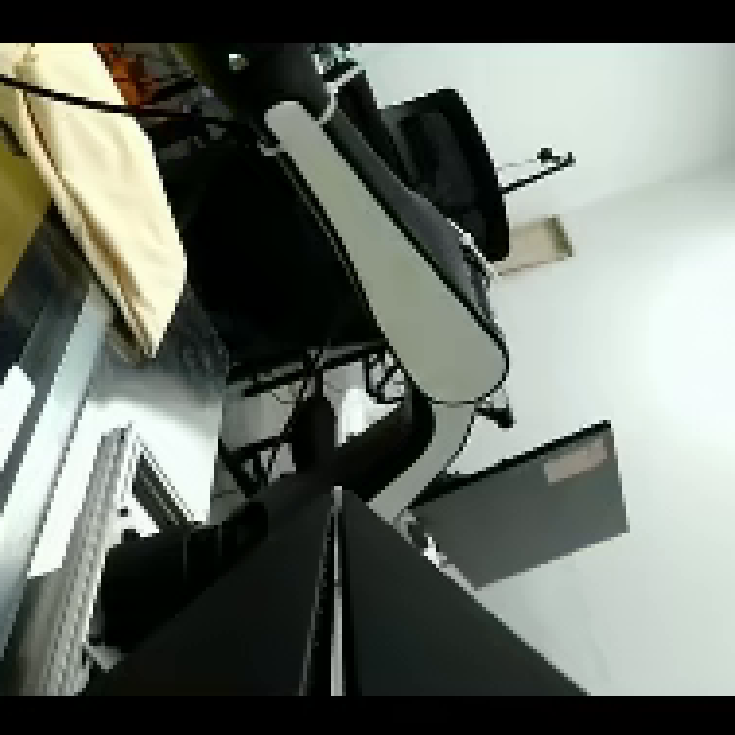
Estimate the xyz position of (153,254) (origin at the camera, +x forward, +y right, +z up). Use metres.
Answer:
(0.962, -0.221, 0.117)

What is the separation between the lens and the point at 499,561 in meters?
2.033

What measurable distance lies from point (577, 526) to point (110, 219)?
1.397 meters

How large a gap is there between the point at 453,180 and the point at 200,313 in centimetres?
63.5

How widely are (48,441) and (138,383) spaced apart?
0.210 metres

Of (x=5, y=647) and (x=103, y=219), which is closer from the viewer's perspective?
(x=5, y=647)

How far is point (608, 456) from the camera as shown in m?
1.711

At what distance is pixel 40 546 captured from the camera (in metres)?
0.675

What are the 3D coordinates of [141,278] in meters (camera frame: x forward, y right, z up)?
(0.935, -0.227, 0.090)

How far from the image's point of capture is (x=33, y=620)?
2.093 ft

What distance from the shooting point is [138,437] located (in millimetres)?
853

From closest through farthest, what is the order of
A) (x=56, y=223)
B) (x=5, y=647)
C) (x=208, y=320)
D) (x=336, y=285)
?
(x=5, y=647), (x=56, y=223), (x=208, y=320), (x=336, y=285)

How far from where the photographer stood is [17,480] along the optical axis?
2.188 ft

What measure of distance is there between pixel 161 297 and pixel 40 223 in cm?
18.0

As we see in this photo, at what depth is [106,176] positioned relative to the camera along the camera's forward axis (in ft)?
2.923

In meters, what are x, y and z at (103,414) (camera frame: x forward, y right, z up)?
(0.835, -0.239, -0.042)

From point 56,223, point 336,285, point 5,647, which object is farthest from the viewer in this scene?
point 336,285

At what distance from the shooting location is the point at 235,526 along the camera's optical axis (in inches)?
30.14

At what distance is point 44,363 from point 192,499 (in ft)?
0.872

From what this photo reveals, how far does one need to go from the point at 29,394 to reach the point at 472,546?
1301 millimetres

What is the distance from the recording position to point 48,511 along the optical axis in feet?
2.284

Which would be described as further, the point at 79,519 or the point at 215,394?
the point at 215,394

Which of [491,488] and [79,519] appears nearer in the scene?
[79,519]
